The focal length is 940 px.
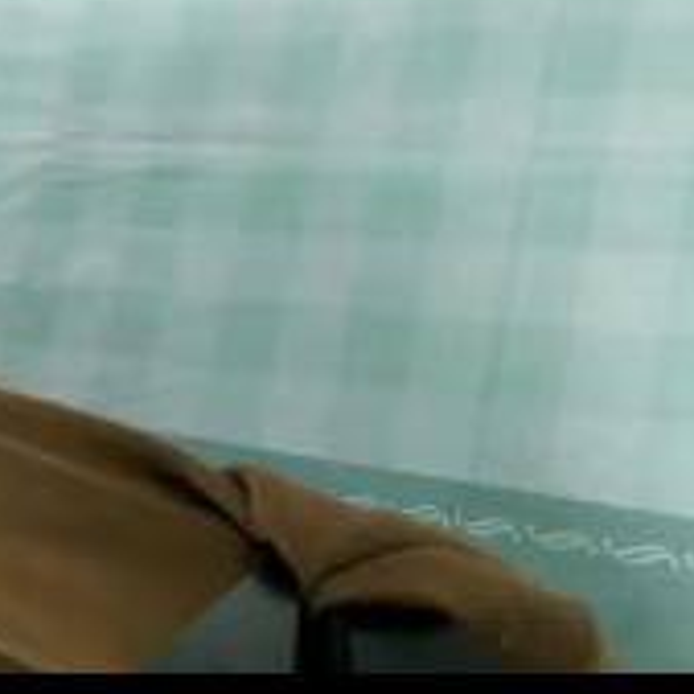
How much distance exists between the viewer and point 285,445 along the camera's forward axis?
50.1cm

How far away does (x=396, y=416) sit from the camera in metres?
0.480

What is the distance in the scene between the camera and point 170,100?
22.99 inches

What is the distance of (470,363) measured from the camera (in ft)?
1.547

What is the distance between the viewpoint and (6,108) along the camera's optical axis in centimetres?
63.8

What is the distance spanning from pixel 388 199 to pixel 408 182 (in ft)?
0.046

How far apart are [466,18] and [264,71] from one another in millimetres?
122

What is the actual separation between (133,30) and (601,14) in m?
0.294

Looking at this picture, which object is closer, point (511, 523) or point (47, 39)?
point (511, 523)

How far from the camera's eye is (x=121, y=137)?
1.945ft

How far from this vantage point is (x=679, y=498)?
41.9 cm

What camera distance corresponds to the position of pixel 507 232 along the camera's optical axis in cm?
48.0

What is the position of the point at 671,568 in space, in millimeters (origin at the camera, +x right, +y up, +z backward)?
(141, -97, -413)

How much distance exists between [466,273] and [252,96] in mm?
177

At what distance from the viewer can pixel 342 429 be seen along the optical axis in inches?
19.27

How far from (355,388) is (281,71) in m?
0.198

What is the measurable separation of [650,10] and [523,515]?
0.255 metres

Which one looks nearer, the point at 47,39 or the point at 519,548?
the point at 519,548

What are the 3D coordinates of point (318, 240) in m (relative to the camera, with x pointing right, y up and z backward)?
(-0.016, 0.059, -0.523)

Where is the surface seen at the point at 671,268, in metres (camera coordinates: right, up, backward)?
(0.150, 0.036, -0.445)
